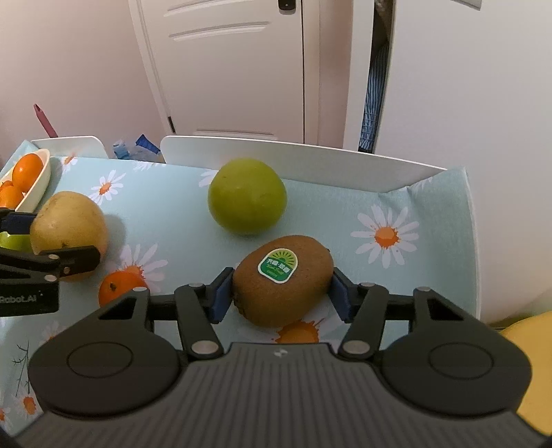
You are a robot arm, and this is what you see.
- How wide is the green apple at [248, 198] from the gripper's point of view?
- Just about 5 centimetres.
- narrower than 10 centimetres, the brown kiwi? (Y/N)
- Y.
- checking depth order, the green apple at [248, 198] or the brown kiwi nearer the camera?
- The brown kiwi, I think.
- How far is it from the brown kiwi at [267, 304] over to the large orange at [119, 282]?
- I get 10 centimetres.
